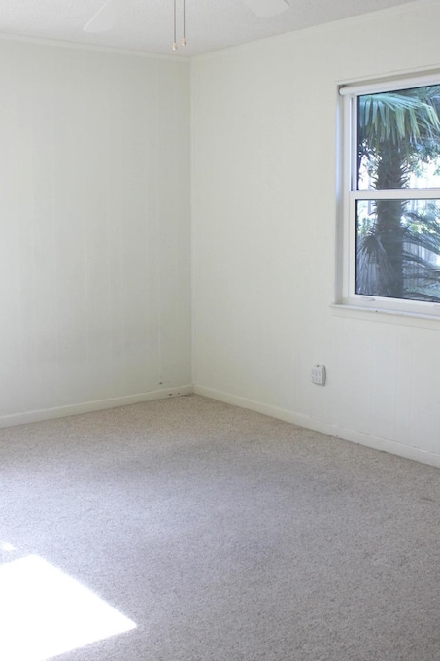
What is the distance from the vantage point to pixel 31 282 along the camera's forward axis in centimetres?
474

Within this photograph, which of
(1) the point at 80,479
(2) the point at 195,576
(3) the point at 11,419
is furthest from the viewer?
(3) the point at 11,419

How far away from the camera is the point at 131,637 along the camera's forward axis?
248 centimetres

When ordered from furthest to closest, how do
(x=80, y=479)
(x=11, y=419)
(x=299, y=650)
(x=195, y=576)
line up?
1. (x=11, y=419)
2. (x=80, y=479)
3. (x=195, y=576)
4. (x=299, y=650)

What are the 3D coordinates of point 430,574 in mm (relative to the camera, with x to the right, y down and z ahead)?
(756, 875, 2856)

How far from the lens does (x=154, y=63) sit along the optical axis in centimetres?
508

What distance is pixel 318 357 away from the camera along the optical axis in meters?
4.61

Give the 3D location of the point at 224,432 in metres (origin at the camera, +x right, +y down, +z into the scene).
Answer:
(0.03, 0.59, 4.62)

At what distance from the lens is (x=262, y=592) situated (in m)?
2.75

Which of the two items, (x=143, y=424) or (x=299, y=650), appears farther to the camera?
(x=143, y=424)

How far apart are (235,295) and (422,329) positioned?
1.50m

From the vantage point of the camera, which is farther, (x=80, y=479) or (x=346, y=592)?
(x=80, y=479)

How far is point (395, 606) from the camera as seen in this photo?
265cm

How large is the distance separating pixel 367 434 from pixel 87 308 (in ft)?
6.30

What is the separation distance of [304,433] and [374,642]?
218cm

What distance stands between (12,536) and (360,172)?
262 centimetres

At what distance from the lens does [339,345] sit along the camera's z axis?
4.47 metres

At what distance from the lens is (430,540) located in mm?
3133

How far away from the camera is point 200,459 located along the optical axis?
163 inches

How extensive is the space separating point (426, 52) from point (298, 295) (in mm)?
1570

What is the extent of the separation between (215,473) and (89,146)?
2.25m

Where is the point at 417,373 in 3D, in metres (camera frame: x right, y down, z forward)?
(1.02, 0.22, 4.06)

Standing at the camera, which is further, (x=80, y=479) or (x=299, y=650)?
(x=80, y=479)
